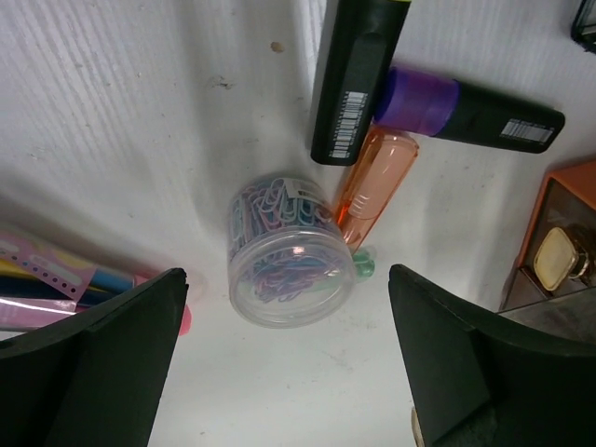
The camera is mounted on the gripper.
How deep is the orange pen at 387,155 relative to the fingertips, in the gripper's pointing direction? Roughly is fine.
6cm
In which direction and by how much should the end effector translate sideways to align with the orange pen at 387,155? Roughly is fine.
Right: 5cm
